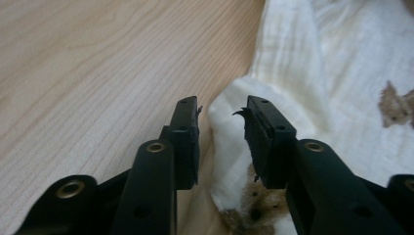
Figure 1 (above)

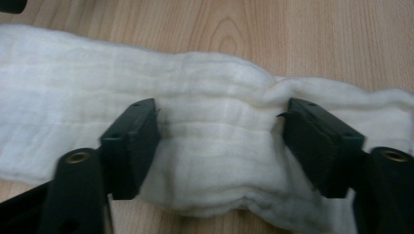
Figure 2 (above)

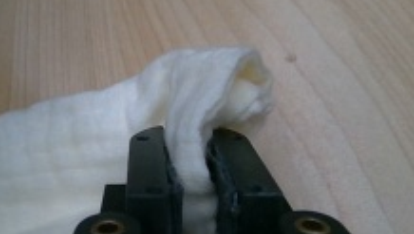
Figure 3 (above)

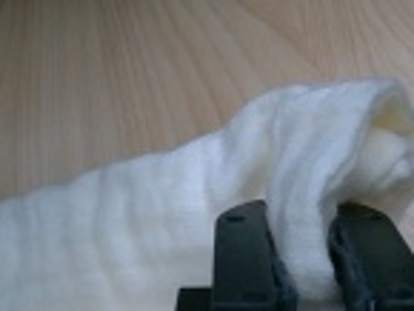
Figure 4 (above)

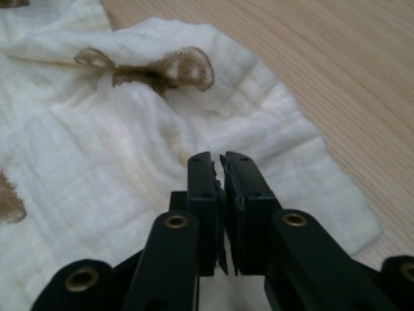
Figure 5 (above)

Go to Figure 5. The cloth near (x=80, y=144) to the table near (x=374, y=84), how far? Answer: Approximately 15.9cm.
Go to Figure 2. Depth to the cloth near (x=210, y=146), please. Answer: It's about 8.9cm away.
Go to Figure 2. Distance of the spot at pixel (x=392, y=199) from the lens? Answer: It's 5.1cm away.
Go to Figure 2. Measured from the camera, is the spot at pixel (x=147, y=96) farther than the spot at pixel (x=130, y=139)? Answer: Yep.
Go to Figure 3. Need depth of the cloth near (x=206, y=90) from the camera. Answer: 10.1cm.
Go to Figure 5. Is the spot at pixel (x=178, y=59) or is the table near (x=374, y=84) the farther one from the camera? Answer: My answer is the table near (x=374, y=84).
